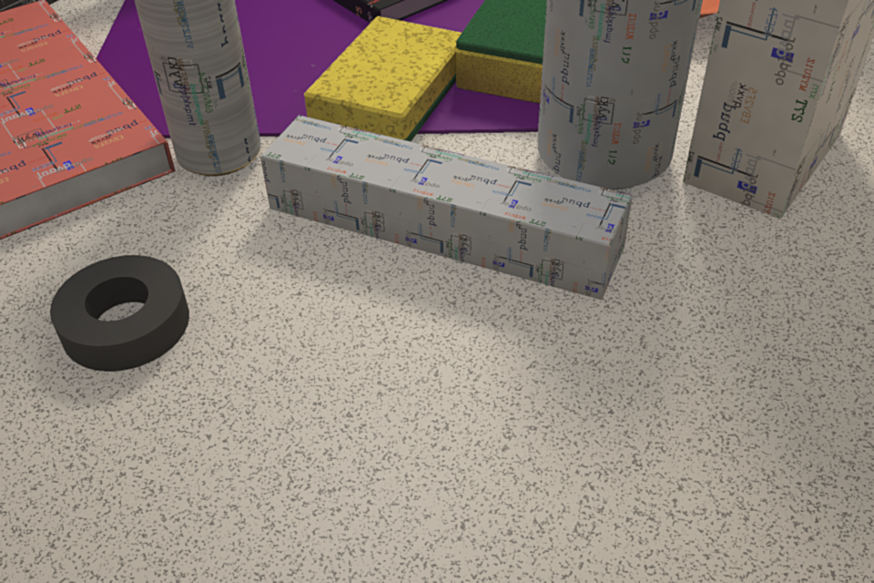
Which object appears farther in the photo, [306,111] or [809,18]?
[306,111]

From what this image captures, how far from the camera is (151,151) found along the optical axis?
1.872ft

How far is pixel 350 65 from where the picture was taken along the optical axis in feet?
2.024

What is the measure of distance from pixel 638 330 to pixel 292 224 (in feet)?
0.680

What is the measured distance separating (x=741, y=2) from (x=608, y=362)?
196 mm

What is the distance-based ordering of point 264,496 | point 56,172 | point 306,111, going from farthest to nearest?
1. point 306,111
2. point 56,172
3. point 264,496

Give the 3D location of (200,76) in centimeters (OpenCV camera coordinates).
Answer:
(-13.2, -12.0, 52.5)

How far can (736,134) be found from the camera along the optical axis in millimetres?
526

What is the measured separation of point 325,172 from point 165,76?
0.107m

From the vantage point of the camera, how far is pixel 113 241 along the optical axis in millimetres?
540

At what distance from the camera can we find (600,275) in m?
0.486

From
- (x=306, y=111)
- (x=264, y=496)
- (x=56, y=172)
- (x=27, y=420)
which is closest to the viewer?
(x=264, y=496)

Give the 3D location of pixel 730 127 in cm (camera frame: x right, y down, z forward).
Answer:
(16.4, -9.1, 52.6)

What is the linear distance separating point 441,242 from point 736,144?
176mm

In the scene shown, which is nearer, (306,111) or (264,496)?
(264,496)

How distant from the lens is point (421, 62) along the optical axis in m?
0.618

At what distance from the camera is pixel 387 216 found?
0.521 m

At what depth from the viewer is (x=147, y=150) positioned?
22.39 inches

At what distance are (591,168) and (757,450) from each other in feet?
0.635

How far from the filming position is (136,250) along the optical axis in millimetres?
535

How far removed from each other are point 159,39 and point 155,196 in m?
0.100

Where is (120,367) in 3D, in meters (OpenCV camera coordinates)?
(-0.158, 0.038, 0.468)
